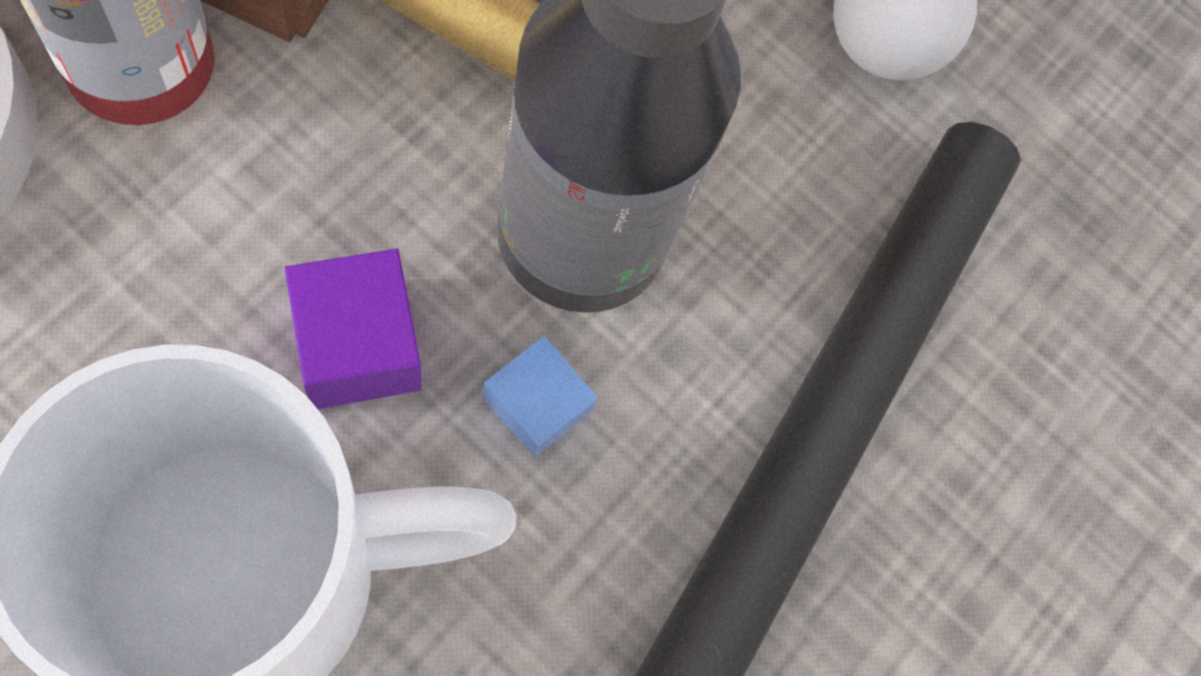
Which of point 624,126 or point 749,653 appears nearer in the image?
point 624,126

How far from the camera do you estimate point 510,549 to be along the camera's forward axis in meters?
0.355

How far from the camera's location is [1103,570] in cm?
37.5

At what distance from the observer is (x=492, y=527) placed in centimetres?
29.2

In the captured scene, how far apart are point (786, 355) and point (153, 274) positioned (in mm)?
186

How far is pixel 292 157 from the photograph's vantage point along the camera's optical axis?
38.4 centimetres

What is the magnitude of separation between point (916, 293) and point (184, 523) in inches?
8.38

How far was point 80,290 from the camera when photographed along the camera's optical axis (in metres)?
0.363

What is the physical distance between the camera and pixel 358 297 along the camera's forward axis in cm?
34.5

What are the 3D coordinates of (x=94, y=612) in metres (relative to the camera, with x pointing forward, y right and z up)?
(0.332, -0.131, -0.071)

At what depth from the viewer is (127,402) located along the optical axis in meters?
0.291

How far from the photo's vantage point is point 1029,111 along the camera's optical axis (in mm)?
422

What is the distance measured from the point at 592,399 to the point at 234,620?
4.40 inches

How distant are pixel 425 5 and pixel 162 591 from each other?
0.184 m

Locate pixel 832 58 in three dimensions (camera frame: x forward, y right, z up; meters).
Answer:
(0.418, 0.076, 0.091)

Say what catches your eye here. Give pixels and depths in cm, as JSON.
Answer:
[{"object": "block", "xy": [353, 328], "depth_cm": 34.2}]

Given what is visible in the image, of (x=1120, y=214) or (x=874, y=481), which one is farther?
(x=1120, y=214)

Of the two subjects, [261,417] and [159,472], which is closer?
[261,417]
